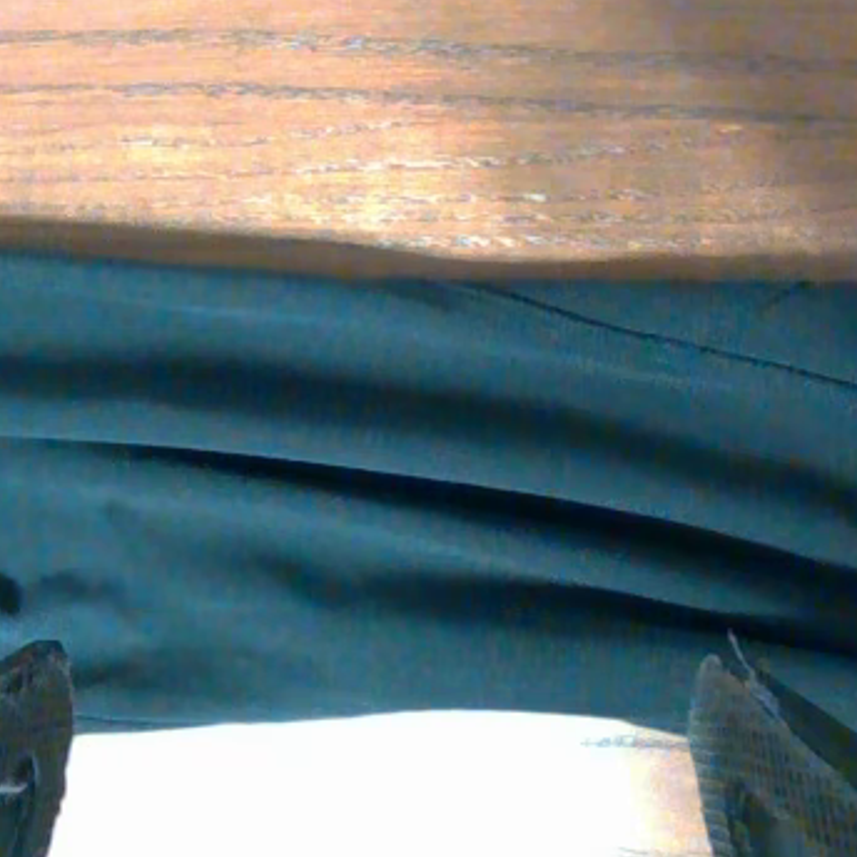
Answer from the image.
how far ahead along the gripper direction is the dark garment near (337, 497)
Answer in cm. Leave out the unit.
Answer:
9.9
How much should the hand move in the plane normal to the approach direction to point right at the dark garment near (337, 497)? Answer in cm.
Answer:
left 1.2, then down 2.9
